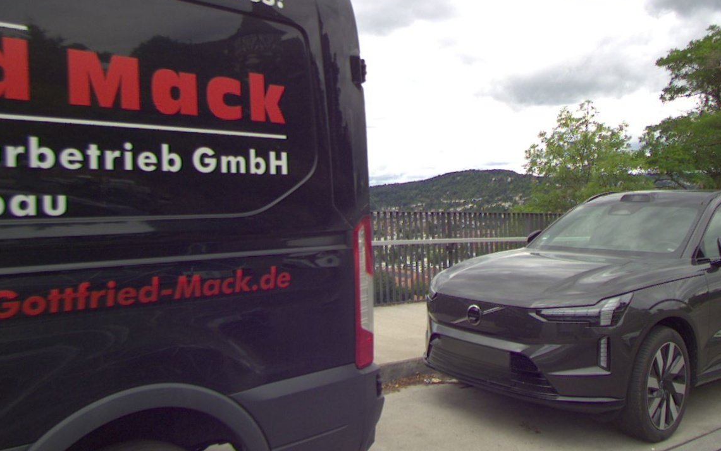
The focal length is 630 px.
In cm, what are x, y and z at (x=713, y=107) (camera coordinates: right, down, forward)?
(1179, -379, 2046)

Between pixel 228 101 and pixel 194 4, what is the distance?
331mm

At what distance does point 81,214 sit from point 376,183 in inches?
45.4

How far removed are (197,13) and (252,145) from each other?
1.56 ft

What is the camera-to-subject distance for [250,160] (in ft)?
7.60

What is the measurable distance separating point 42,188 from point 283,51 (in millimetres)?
984

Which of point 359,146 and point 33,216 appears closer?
point 33,216

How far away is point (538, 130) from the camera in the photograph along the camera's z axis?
2241 centimetres

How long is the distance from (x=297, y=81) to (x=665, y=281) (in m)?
3.11

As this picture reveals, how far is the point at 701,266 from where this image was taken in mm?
4534

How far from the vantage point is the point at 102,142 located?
199 cm

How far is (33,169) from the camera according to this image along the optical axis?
1887mm

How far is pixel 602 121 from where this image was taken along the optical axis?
74.0 feet

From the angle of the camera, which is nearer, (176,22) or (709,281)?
(176,22)

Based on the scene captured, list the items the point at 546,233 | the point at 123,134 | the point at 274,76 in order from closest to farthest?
the point at 123,134
the point at 274,76
the point at 546,233

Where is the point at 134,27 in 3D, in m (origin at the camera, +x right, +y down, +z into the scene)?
(-0.73, -0.62, 2.06)

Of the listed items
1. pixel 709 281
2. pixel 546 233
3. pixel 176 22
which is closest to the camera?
pixel 176 22

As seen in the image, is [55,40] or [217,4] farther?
[217,4]

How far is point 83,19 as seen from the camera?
1.91m

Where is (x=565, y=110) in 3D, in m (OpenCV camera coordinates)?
(7.48, -4.04, 22.50)

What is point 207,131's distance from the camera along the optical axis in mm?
2188

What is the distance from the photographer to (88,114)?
6.22 feet

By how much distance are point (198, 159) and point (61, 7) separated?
23.9 inches
